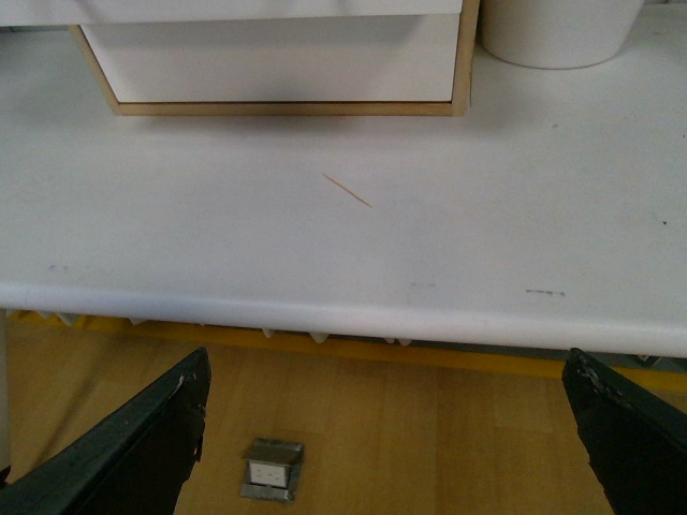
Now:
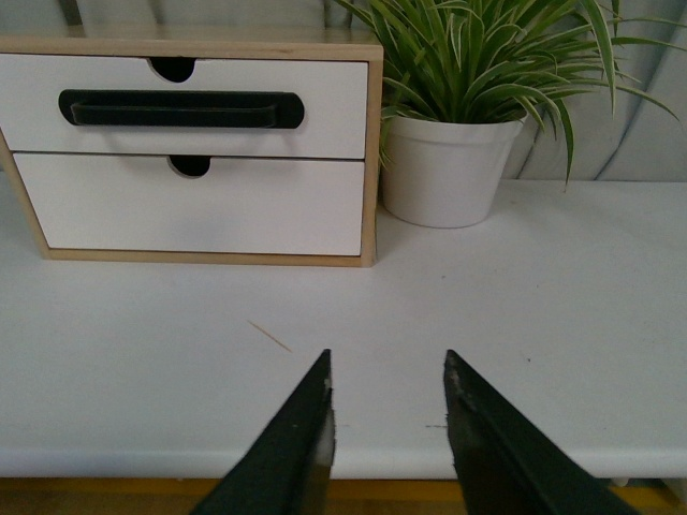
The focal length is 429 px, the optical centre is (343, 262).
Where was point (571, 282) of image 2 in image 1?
out of view
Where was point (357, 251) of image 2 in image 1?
[448, 97]
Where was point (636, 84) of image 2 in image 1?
out of view
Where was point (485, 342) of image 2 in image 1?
[606, 201]
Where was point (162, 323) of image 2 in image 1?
[232, 177]
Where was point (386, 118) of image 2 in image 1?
out of view
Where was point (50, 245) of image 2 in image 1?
[119, 99]
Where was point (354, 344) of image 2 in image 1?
[443, 200]
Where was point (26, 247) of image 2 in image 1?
[98, 104]
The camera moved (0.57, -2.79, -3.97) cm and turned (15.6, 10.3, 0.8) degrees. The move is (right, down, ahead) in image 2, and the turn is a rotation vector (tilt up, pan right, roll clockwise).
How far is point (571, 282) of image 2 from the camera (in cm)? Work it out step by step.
In image 1: out of view, so can't triangulate
Depth ~ 43.6 cm
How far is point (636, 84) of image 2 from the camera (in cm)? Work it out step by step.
In image 1: out of view, so can't triangulate
Depth ~ 57.7 cm
